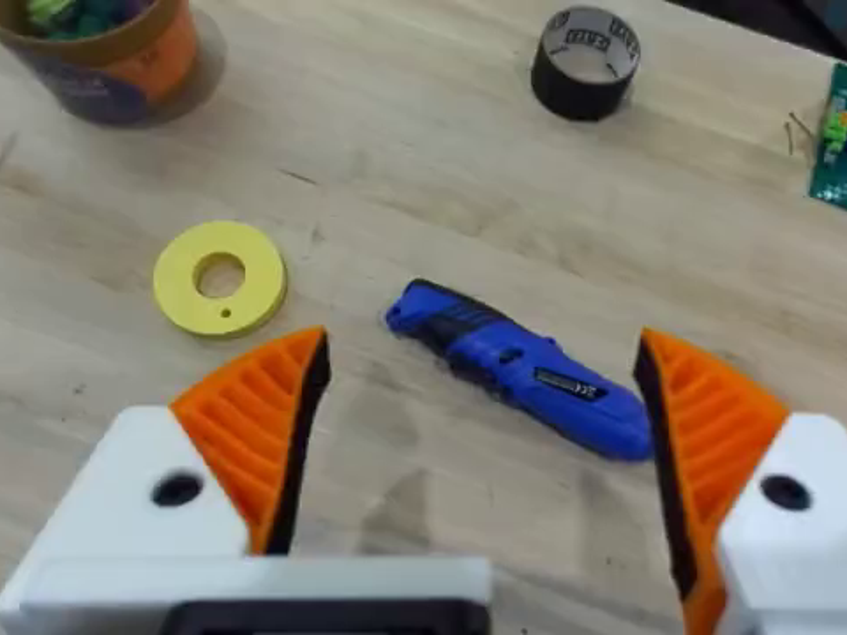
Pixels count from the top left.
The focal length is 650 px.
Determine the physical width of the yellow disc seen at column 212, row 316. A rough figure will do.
9 centimetres
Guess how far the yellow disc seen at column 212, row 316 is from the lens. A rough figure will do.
45 centimetres
